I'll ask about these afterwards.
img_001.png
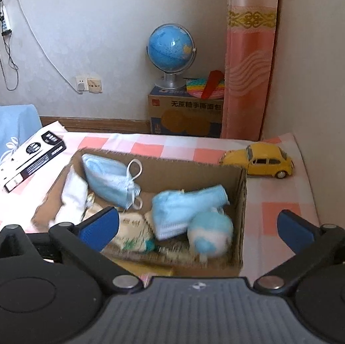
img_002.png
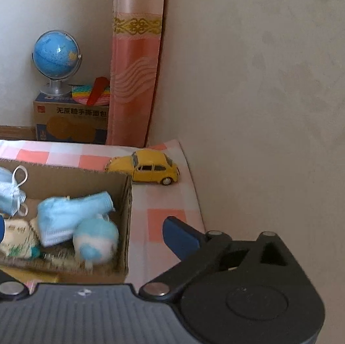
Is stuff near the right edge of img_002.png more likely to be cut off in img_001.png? yes
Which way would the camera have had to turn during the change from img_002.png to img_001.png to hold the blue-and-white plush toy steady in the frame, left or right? right
